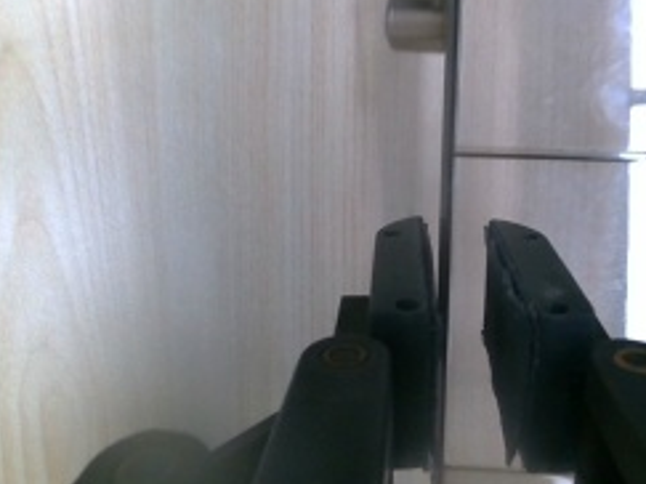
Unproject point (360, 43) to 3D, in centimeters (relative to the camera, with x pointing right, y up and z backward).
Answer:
(1.0, 5.0, -14.6)

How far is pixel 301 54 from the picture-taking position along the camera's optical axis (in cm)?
14.9

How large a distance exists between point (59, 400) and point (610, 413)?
0.530 feet

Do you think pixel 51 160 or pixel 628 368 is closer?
pixel 628 368

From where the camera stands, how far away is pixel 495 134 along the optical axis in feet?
0.460

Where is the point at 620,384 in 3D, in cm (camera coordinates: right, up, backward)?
(3.4, -1.6, -6.2)

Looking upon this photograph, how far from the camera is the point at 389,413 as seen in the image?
0.063 metres

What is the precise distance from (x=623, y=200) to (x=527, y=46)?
0.047 m

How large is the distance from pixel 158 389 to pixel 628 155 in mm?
144

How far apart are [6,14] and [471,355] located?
0.151m

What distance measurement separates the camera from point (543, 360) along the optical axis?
0.234 ft

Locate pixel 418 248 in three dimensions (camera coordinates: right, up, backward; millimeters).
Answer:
(16, -1, -94)

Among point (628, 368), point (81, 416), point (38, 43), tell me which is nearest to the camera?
point (628, 368)

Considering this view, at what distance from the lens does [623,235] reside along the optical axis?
0.471 ft

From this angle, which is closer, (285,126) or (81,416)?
(285,126)

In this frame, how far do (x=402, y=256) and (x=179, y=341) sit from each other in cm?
9.7

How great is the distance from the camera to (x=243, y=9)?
0.149 m

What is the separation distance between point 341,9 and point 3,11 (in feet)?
0.283

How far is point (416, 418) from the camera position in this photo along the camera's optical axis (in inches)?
3.00

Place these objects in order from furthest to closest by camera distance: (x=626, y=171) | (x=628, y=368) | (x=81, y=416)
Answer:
(x=81, y=416) > (x=626, y=171) > (x=628, y=368)

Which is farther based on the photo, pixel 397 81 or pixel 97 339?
pixel 97 339

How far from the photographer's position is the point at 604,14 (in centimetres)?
13.5

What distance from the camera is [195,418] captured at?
0.174 metres
